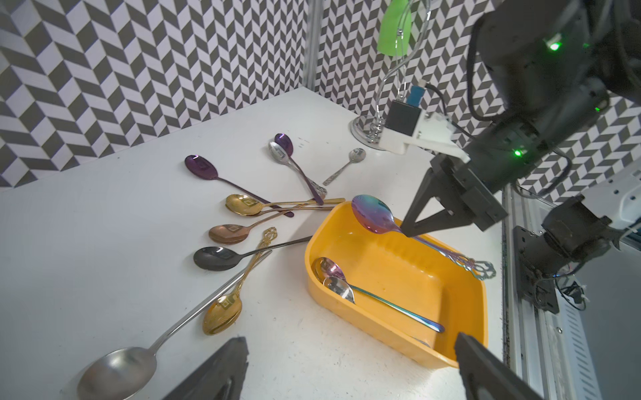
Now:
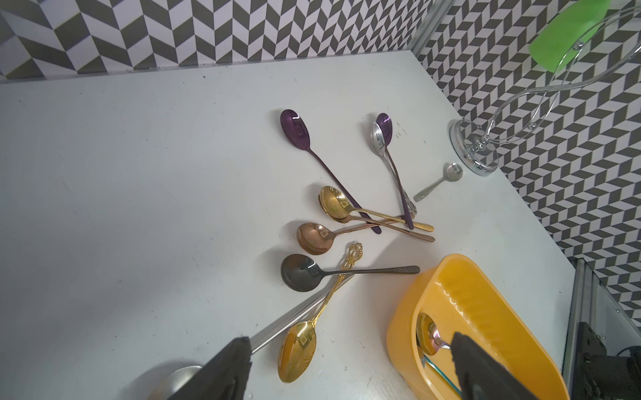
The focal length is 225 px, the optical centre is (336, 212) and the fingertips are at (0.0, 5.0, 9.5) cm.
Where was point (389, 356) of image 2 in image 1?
[315, 300]
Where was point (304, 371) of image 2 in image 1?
[230, 325]
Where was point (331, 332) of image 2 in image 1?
[256, 296]
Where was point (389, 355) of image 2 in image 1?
[315, 299]
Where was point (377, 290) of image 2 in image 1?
[296, 256]
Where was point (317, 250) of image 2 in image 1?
[230, 240]
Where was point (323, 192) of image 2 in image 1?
[230, 200]
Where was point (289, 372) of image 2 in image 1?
[213, 327]
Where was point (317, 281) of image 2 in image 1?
[234, 262]
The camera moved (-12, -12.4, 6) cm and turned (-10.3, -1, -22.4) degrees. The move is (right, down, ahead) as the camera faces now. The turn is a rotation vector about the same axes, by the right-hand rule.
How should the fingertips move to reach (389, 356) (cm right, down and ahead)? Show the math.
Same point in image 1: (315, 300)
Lens distortion: small
With the camera's turn undone = (315, 300) rotated by (10.3, 1, 22.4) degrees = (297, 244)
Parallax in y = 244 - 356 = -112 px
Pixels from centre = 244 - 212 = 32 px
Depth = (focal length × move down - pixels from centre × move ahead) / parallax = (225 × (-12.4) - 32 × 6) / (-112) = (-2790 - 192) / (-112) = -2982 / (-112) = 26.6 cm
Right of the camera ≈ 6.1 cm
Down from the camera ≈ 15.9 cm
From the fingertips = (right, down, depth) - fingertips = (6.1, 15.9, 26.6) - (0.0, 5.0, 9.5) = (6.1, 10.9, 17.1) cm
Between the fingers? no
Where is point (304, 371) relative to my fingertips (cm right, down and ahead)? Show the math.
Same point in image 1: (230, 325)
Lens distortion: small
With the camera's turn undone = (230, 325) rotated by (10.3, 1, 22.4) degrees = (215, 234)
Parallax in y = 234 - 371 = -137 px
Pixels from centre = 234 - 212 = 22 px
Depth = (focal length × move down - pixels from centre × move ahead) / parallax = (225 × (-12.4) - 22 × 6) / (-137) = (-2790 - 132) / (-137) = -2922 / (-137) = 21.3 cm
Right of the camera ≈ -3.1 cm
Down from the camera ≈ 14.1 cm
From the fingertips = (right, down, depth) - fingertips = (-3.1, 14.1, 21.3) - (0.0, 5.0, 9.5) = (-3.1, 9.1, 11.8) cm
Between the fingers? no
